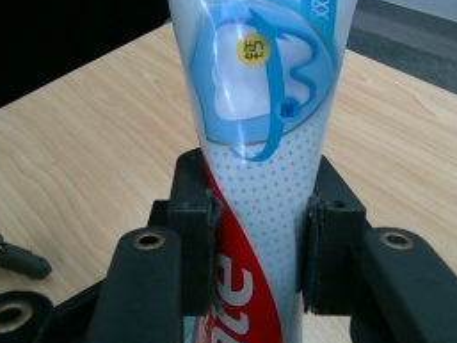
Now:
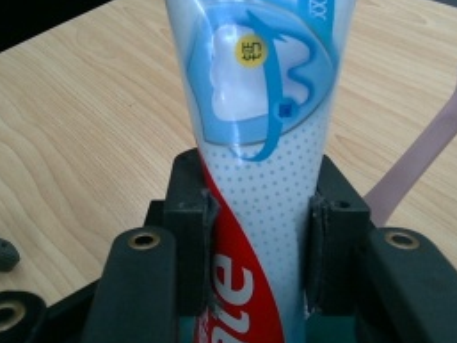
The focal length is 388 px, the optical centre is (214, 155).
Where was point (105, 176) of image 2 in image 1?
[111, 207]
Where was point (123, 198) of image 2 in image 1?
[125, 224]
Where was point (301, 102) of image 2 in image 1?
moved
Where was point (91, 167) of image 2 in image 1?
[100, 199]
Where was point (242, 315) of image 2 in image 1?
moved
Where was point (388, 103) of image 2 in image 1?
[327, 150]
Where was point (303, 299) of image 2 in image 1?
on the gripper
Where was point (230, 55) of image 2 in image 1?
moved
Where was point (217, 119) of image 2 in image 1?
moved
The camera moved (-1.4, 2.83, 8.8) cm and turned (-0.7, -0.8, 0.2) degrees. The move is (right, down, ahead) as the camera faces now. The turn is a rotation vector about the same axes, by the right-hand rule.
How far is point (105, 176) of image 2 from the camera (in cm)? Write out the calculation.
In image 1: (111, 207)
Lens distortion: small
Without the rotation = (111, 207) rotated by (0.7, 0.8, -0.2) degrees = (117, 202)
Disparity in y = 202 - 176 = 26 px
Pixels from centre = 202 - 155 = 47 px
Depth = (focal length × move down - pixels from centre × move ahead) / disparity = (388 × 2.83 - 47 × 8.8) / 26 = (1098.04 - 413.6) / 26 = 684.44 / 26 = 26.3 cm
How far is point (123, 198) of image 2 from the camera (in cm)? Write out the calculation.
In image 1: (125, 224)
Lens distortion: small
Without the rotation = (125, 224) rotated by (0.7, 0.8, -0.2) degrees = (131, 219)
Disparity in y = 219 - 198 = 21 px
Pixels from centre = 219 - 155 = 64 px
Depth = (focal length × move down - pixels from centre × move ahead) / disparity = (388 × 2.83 - 64 × 8.8) / 21 = (1098.04 - 563.2) / 21 = 534.84 / 21 = 25.5 cm
